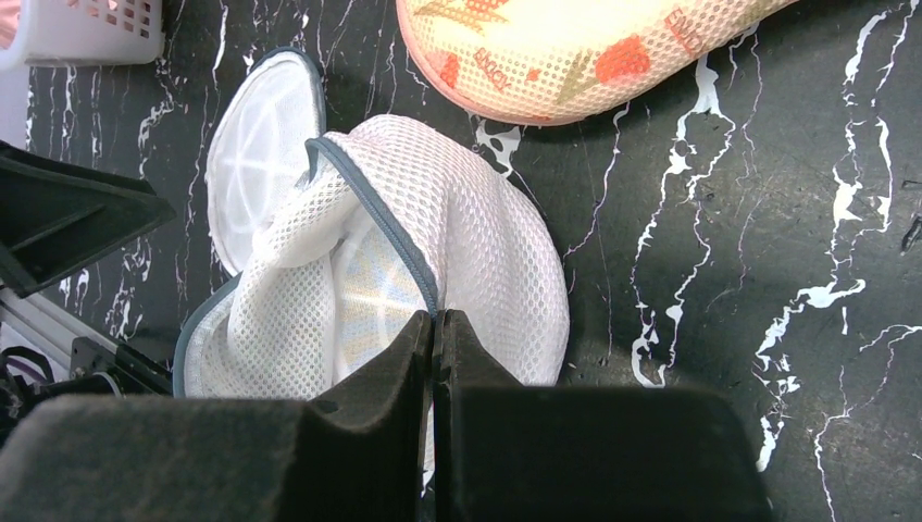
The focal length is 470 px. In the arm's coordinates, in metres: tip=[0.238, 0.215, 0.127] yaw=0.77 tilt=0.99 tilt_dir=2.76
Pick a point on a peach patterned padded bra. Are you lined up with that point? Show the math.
Peach patterned padded bra: pixel (539, 62)
Spot straight below the gripper: (491, 309)
Error right in the image ≈ 0.012 m
Error up in the image ≈ 0.101 m
Image right, in the arm's axes = (cos(yaw), sin(yaw)) = (cos(0.77), sin(0.77)) = (0.718, 0.696)
Image up, in the arm's axes = (-sin(yaw), cos(yaw)) = (-0.696, 0.718)
Move = error right * image right + error up * image up = 0.012 * (0.718, 0.696) + 0.101 * (-0.696, 0.718) = (-0.062, 0.081) m
New position = tip + move = (0.238, 0.215) + (-0.062, 0.081) = (0.176, 0.296) m
Length of the move = sqrt((-0.062)^2 + 0.081^2) = 0.102 m
Lined up (within 0.02 m)? 0.102 >= 0.02, so no
